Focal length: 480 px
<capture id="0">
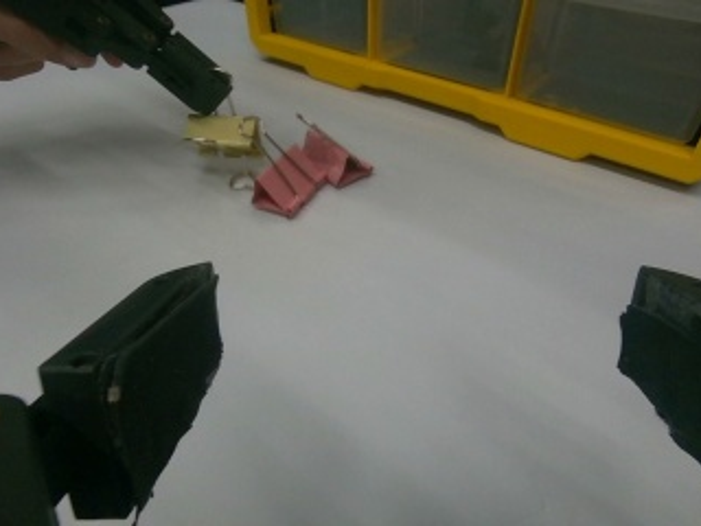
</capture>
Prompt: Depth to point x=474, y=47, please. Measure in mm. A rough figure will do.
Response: 326 millimeters

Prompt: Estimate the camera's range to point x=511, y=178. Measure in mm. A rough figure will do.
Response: 293 millimeters

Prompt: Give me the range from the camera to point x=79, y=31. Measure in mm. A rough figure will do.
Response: 240 millimeters

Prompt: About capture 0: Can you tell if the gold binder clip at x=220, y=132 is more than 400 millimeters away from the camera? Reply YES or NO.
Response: NO

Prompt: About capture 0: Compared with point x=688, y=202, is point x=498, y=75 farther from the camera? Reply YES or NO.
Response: YES

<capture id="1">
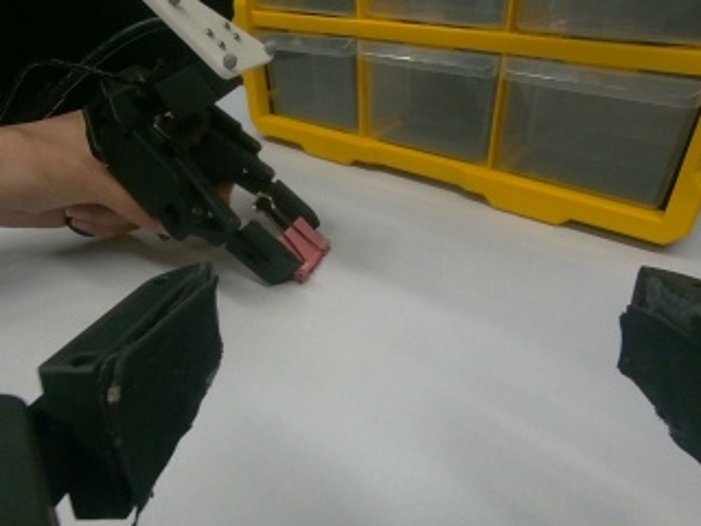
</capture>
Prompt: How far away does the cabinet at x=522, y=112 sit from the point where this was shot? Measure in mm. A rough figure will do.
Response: 319 millimeters

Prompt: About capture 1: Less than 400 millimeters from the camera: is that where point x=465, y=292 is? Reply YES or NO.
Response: YES

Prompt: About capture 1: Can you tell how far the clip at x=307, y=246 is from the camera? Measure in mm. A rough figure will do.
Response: 300 millimeters

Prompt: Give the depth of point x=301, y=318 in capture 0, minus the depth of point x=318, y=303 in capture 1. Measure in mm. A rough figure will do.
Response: -61 millimeters

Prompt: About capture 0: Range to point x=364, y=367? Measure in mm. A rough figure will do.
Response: 192 millimeters

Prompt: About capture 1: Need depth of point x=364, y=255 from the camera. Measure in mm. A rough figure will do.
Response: 311 millimeters

